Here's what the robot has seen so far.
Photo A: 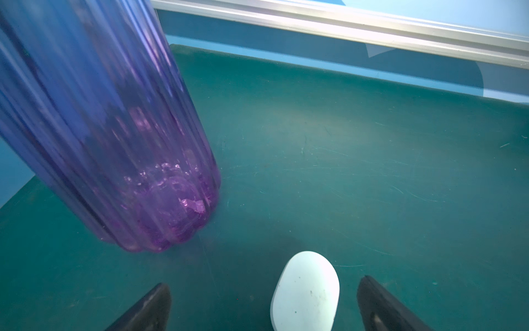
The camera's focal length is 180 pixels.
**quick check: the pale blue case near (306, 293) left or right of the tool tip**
right

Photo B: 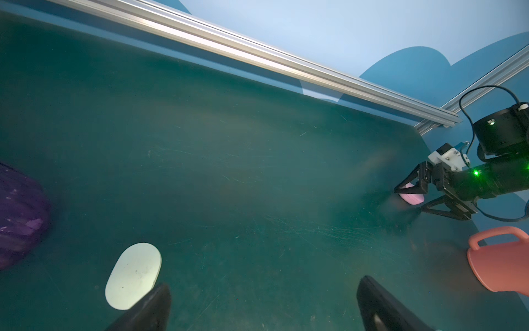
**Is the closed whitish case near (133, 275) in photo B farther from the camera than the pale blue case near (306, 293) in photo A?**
yes

